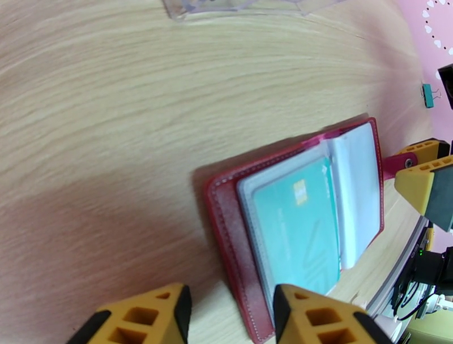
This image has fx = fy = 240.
The wallet at (348, 140) won't move. To reach it, does the teal credit card at (293, 227) go up or down in the image?
up
Taking the wallet at (348, 140) as the fixed target, in which direction, right or left, must the red cover at (223, 207) travel within the frame?
right
Which sideways direction is away from the teal credit card at (293, 227) for the gripper, left or right?
left
On screen, must the red cover at (223, 207) move down or up to reach the wallet at (348, 140)?
up
